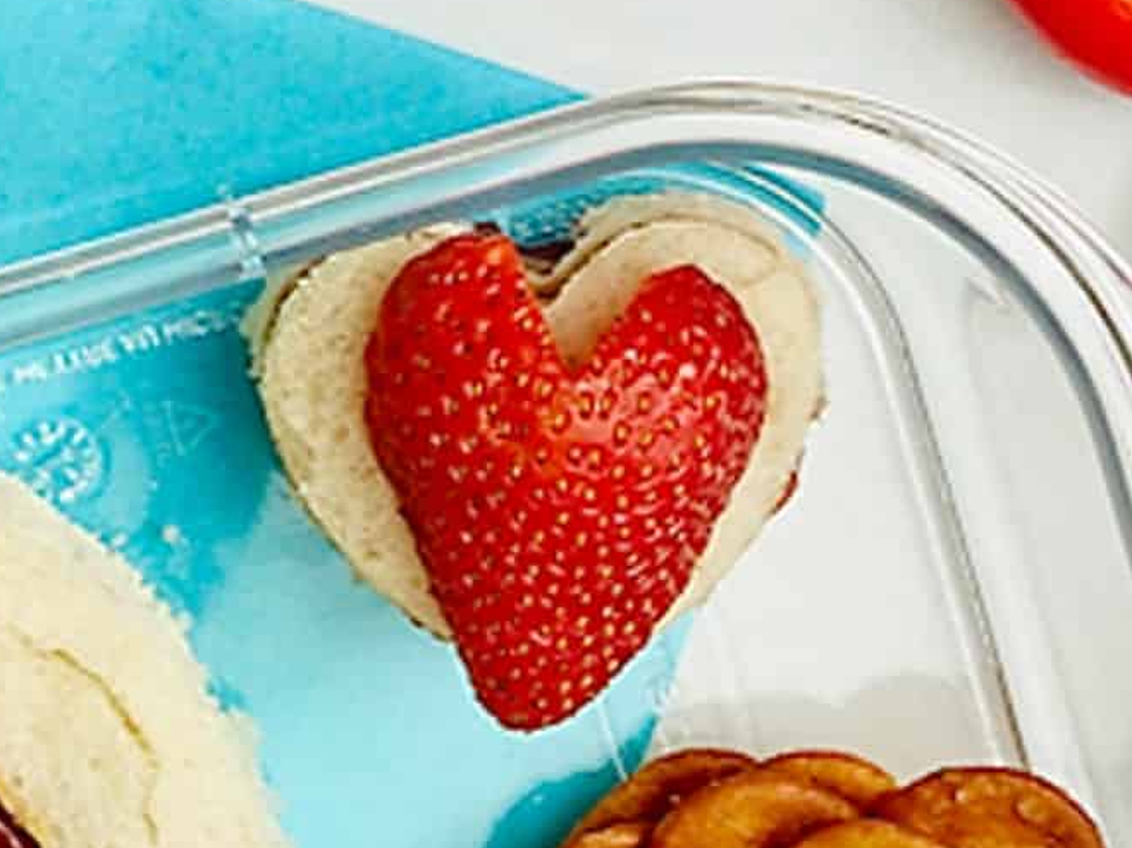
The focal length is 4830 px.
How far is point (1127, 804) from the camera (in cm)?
42.5
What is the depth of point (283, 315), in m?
0.409
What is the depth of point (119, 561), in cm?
41.9
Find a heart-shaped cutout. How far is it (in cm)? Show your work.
Location: (501, 487)
Edges: (296, 494), (818, 358)
Size in pixels = √((818 − 296)² + (494 − 358)²) = 539 px
Actual size ≈ 4.5 cm
Distance from the camera = focal length × actual size ÷ size in pixels = 4830 × 4.5 ÷ 539 = 40.3 cm
